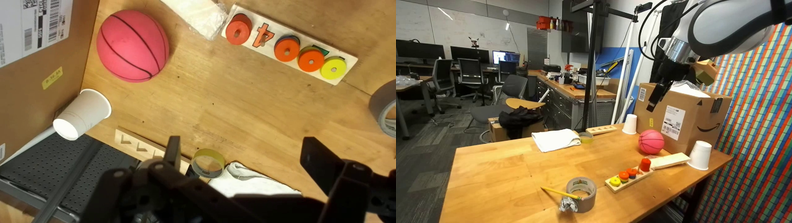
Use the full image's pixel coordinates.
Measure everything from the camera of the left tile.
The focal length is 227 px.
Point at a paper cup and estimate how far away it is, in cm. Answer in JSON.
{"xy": [82, 114], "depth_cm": 51.0}
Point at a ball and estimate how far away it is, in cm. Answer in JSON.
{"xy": [132, 46], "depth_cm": 36.6}
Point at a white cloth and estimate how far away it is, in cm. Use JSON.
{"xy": [247, 184], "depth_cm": 59.6}
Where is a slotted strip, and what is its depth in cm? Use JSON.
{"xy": [133, 144], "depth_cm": 62.7}
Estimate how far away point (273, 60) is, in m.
0.406
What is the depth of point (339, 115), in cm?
43.1
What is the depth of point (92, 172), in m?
1.070
